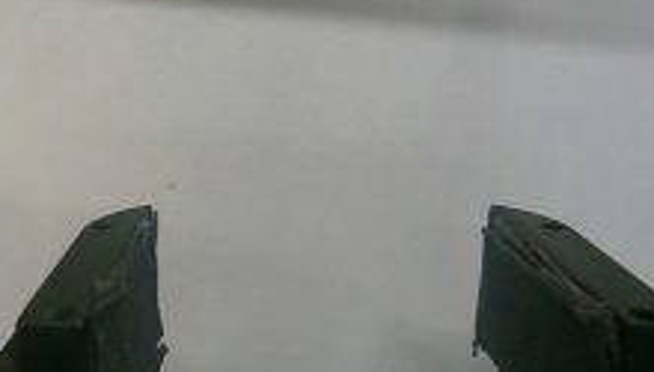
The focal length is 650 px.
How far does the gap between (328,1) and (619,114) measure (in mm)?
83

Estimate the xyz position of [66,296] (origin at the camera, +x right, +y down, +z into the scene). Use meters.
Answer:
(-0.030, 0.012, 0.070)

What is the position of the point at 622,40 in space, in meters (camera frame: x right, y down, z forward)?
(0.075, -0.037, 0.175)

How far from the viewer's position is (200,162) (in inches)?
5.99

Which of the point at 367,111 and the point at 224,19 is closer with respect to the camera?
the point at 367,111

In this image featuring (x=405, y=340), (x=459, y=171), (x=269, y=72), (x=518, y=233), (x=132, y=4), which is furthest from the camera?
(x=132, y=4)

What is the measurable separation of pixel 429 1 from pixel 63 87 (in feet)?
0.34

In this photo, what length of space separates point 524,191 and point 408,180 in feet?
0.08

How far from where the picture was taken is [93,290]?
72mm

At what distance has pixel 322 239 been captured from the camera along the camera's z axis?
138mm

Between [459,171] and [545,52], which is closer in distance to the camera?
[459,171]

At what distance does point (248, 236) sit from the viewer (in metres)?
0.14

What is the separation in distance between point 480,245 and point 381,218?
0.069 feet

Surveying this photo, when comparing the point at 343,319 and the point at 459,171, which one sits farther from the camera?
the point at 459,171

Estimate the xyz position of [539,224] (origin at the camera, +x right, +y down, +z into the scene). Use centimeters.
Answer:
(2.9, 0.5, 9.2)

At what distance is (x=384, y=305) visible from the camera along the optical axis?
129 mm

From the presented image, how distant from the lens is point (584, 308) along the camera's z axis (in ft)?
0.24

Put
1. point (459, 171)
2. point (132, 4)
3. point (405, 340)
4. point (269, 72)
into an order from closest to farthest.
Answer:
point (405, 340) → point (459, 171) → point (269, 72) → point (132, 4)

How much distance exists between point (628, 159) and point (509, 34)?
4.7cm

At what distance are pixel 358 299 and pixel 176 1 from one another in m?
0.11

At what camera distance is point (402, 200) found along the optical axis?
0.474 feet

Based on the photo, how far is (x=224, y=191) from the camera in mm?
147

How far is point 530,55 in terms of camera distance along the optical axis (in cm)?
17.2
